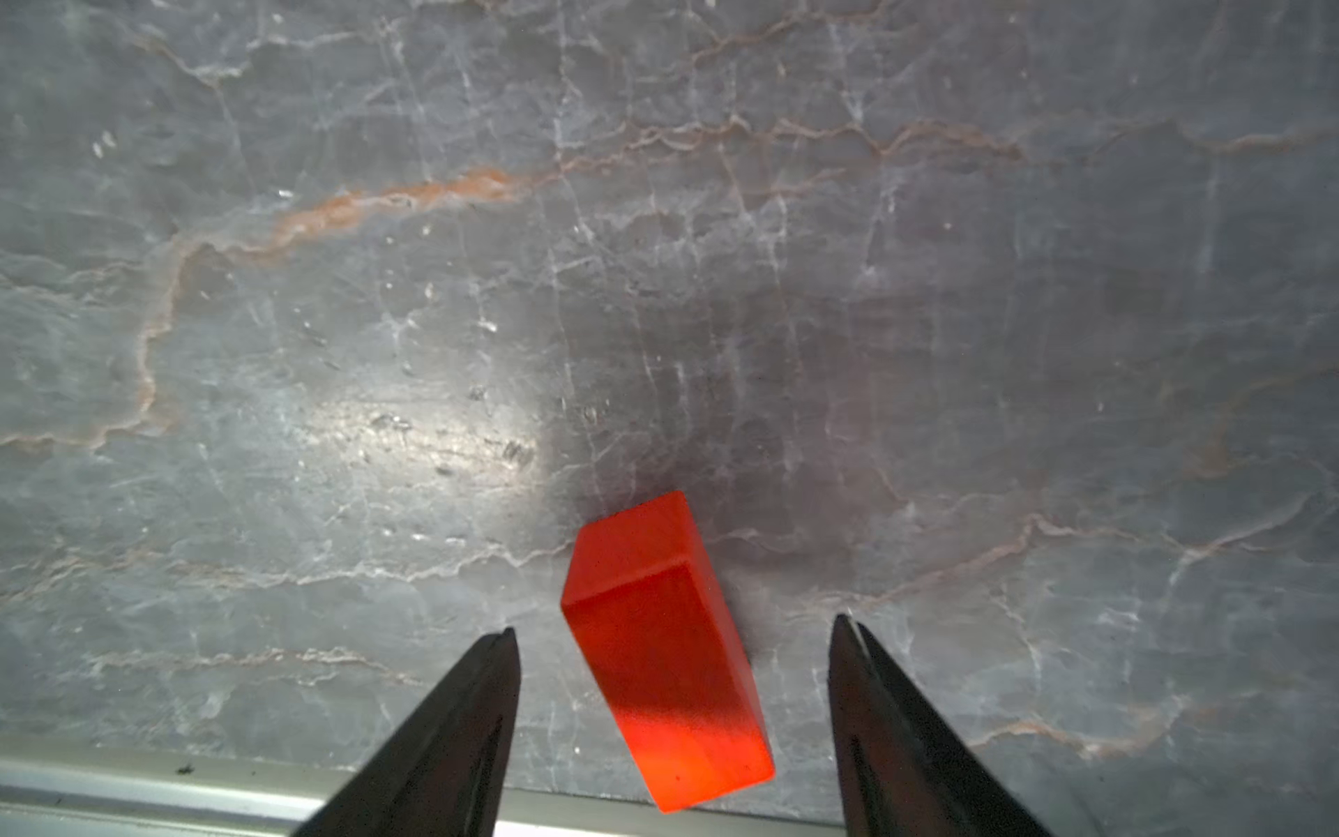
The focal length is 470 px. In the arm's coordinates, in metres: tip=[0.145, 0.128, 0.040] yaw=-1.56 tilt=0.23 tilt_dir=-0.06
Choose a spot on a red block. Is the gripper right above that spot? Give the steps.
Red block: pixel (664, 653)
Spot straight below the gripper: (661, 661)
Gap right in the image ≈ 0.000 m
Gap up in the image ≈ 0.002 m
Image right, in the arm's axes = (cos(yaw), sin(yaw)) = (cos(-1.56), sin(-1.56)) = (0.011, -1.000)
Image up, in the arm's axes = (-sin(yaw), cos(yaw)) = (1.000, 0.011)
Move = gap right × image right + gap up × image up = 0.000 × (0.011, -1.000) + 0.002 × (1.000, 0.011) = (0.002, 0.000) m
Target = tip + move = (0.145, 0.128) + (0.002, 0.000) = (0.147, 0.128) m
Length of the move = √(0.002² + 0.000²) = 0.002 m
Lined up (within 0.02 m)? 0.002 < 0.02, so yes
